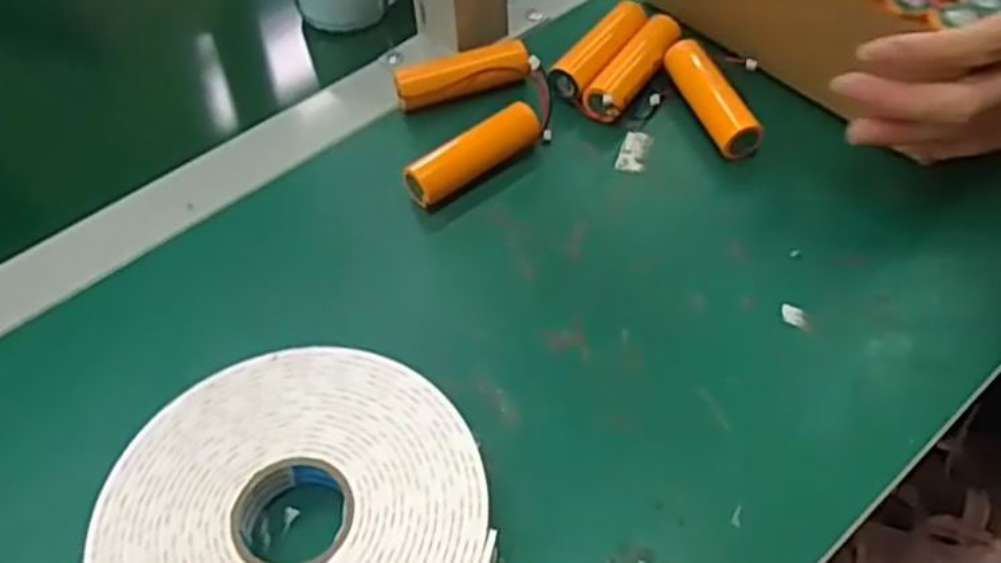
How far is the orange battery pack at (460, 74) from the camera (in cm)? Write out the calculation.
Opposite edges: (396, 92), (529, 55)
Real span: about 7.4 cm
Apparent span = sqrt((529 - 396)^2 + (92 - 55)^2) = 138 px
Focal length: about 840 px
Distance from the camera = focal length * real span / apparent span = 840 * 7.4 / 138 = 45.0 cm
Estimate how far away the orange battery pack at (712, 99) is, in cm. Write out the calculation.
Opposite edges: (675, 42), (750, 153)
Real span: about 7.0 cm
Apparent span = sqrt((750 - 675)^2 + (153 - 42)^2) = 134 px
Distance from the camera = focal length * real span / apparent span = 840 * 7.0 / 134 = 43.9 cm
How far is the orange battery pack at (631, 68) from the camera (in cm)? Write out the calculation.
Opposite edges: (675, 20), (589, 116)
Real span: about 6.9 cm
Apparent span = sqrt((675 - 589)^2 + (116 - 20)^2) = 129 px
Distance from the camera = focal length * real span / apparent span = 840 * 6.9 / 129 = 44.9 cm
